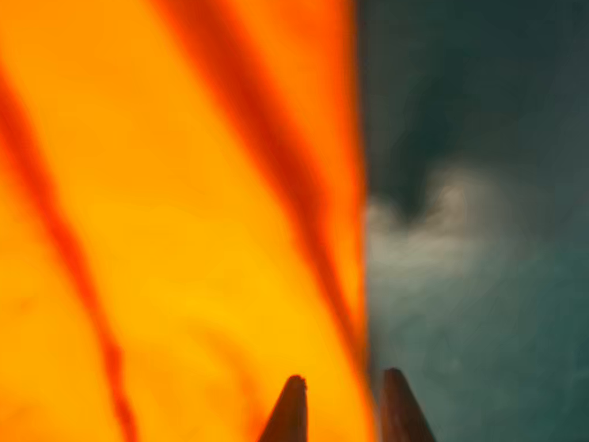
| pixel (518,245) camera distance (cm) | 11 |
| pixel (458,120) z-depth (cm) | 10 |
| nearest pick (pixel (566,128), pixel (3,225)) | pixel (566,128) |
